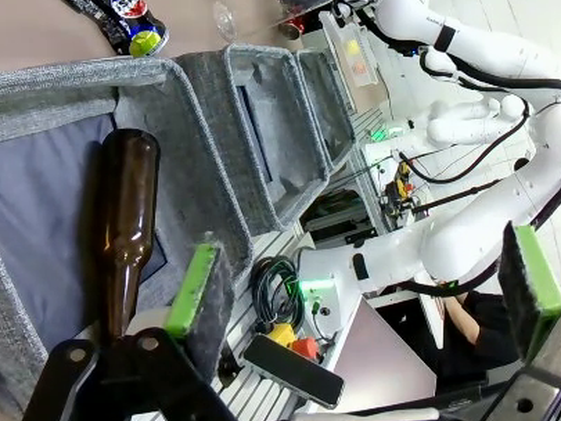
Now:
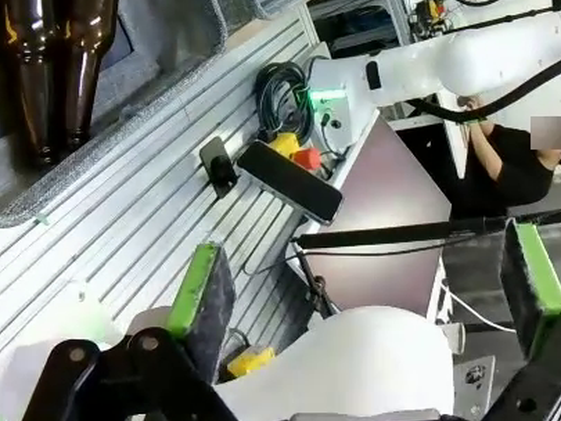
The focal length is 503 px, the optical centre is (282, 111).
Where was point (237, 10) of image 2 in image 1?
[256, 223]
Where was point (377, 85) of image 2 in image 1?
[365, 275]
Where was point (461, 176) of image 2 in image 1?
[440, 346]
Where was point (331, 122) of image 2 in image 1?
[321, 310]
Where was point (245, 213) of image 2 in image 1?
[248, 400]
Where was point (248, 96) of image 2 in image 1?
[245, 290]
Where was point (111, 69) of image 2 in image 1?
[151, 280]
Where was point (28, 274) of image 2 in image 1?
out of view
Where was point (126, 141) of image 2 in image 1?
hidden
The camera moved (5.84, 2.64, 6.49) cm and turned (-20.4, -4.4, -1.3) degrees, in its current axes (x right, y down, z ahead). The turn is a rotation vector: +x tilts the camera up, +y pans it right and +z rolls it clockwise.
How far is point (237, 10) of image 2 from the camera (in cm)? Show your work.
In image 1: (256, 223)
Lens distortion: small
Corrected for the turn = (256, 223) rotated by (20.4, 4.4, 1.3) degrees = (295, 41)
Parallax in x = 295 - 237 = 58 px
Pixels from centre = 295 - 282 = 13 px
Depth = (focal length × move right - pixels from centre × move ahead) / parallax = (503 × 5.84 - 13 × 6.49) / 58 = (2937.52 - 84.37) / 58 = 2853.15 / 58 = 49.2 cm
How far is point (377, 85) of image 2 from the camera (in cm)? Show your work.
In image 1: (365, 275)
Lens distortion: too large to triangulate
Estimated depth ≈ 99.9 cm
